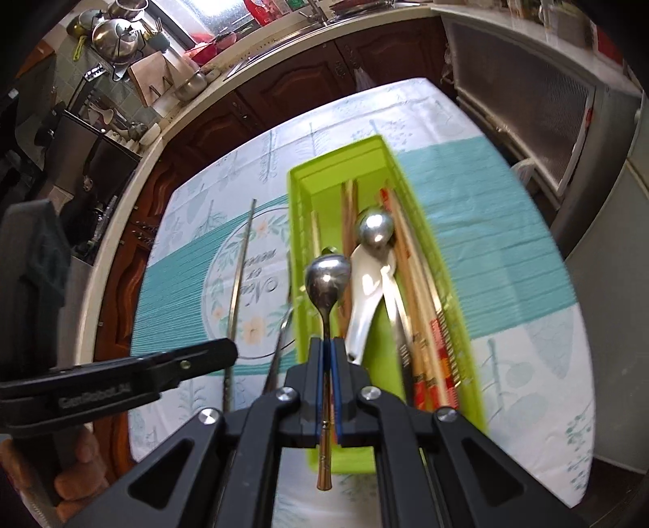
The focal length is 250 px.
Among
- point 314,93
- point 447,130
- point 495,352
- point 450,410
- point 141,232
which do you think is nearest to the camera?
point 450,410

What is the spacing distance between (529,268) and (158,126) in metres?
1.274

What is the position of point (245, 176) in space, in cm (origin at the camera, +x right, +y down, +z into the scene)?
(-14.4, -18.5, 40.2)

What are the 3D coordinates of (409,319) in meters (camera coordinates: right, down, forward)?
(0.066, 0.031, 0.187)

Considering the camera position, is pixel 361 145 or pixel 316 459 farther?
pixel 361 145

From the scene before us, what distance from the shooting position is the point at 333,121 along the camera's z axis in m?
0.365

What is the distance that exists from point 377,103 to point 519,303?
1.240 ft

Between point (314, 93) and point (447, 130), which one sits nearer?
point (447, 130)

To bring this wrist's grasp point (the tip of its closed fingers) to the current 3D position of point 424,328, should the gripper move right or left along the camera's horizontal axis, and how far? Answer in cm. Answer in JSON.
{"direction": "right", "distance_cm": 7.6}

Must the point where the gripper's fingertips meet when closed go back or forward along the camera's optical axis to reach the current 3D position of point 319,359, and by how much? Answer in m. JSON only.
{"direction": "back", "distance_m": 0.028}

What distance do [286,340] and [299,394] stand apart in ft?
0.530

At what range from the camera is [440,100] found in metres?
0.290

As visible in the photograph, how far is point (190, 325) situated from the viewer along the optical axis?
31.1 centimetres

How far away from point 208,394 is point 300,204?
0.249 meters

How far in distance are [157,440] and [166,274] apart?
296mm

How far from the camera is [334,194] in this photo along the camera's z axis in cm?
28.3

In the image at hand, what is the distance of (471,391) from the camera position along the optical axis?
12.8 cm

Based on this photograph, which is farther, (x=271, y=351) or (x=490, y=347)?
(x=271, y=351)

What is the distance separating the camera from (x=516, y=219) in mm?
183

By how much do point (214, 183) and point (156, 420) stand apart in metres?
0.459

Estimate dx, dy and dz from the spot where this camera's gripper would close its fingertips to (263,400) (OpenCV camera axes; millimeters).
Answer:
(-22, 4, -54)

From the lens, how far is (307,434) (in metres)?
0.066

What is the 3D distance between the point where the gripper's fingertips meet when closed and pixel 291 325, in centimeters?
11.9

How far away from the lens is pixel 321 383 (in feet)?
0.286

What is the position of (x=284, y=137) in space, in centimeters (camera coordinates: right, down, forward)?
(-7.7, -26.7, 40.5)

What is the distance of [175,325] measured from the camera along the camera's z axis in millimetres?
329

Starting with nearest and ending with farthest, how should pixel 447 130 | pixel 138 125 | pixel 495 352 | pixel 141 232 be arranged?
1. pixel 495 352
2. pixel 447 130
3. pixel 141 232
4. pixel 138 125
